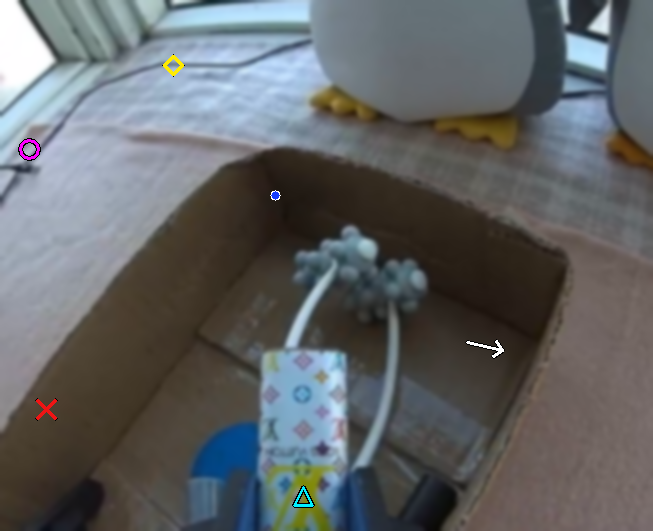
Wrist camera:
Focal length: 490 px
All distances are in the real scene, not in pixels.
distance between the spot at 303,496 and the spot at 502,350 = 13.8 centimetres.
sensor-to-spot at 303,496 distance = 10.6 centimetres.
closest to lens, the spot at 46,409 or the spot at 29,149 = The spot at 46,409.
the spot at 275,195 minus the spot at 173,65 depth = -18.4 centimetres.
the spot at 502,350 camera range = 21.2 centimetres.
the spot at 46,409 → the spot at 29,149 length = 38.4 centimetres.
